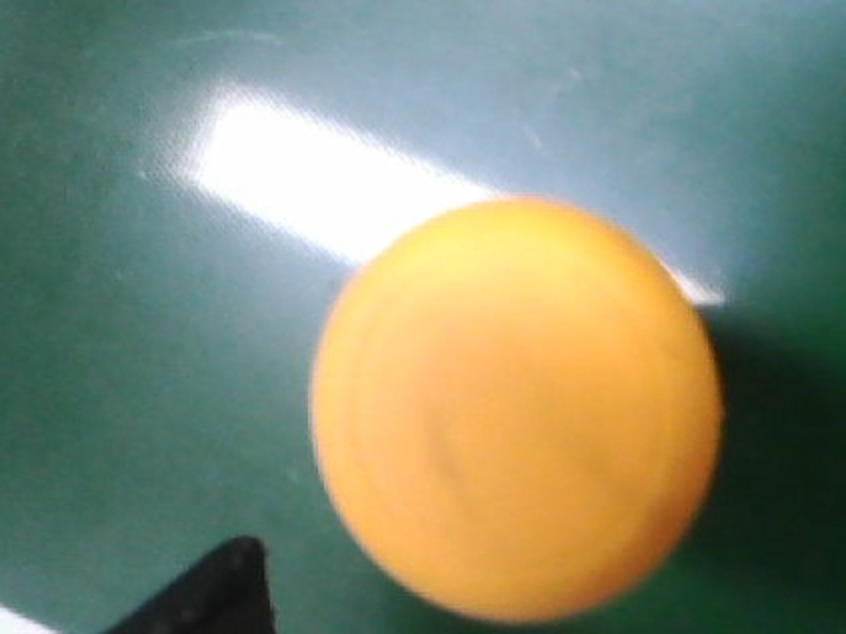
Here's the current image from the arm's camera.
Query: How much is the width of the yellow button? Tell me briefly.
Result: 4.1 centimetres wide.
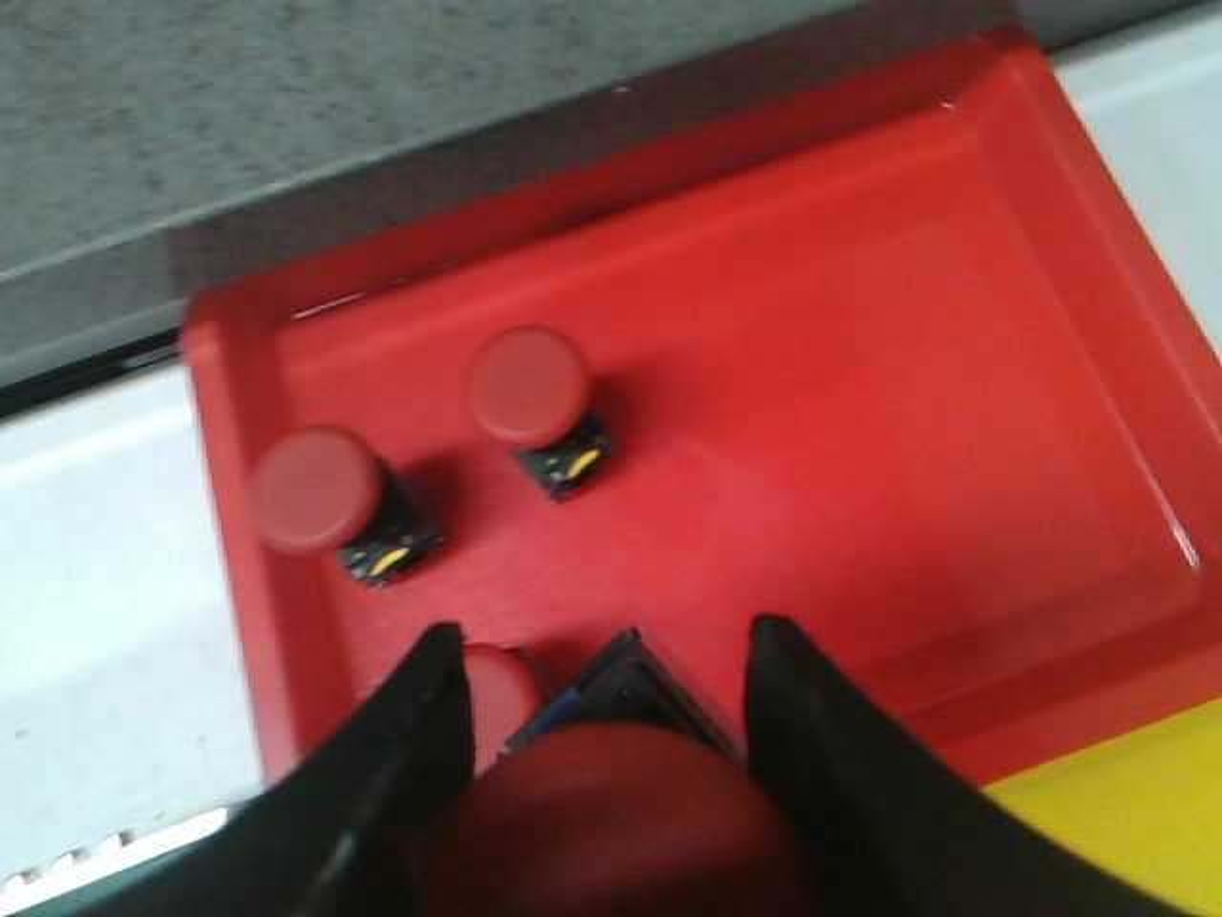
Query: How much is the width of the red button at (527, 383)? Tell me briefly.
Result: 3.5 centimetres wide.
